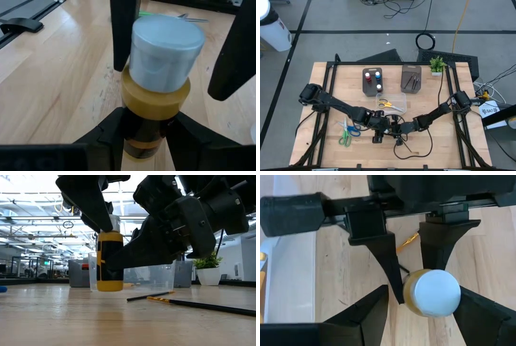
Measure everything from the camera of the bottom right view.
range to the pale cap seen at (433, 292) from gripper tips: 0.024 m.
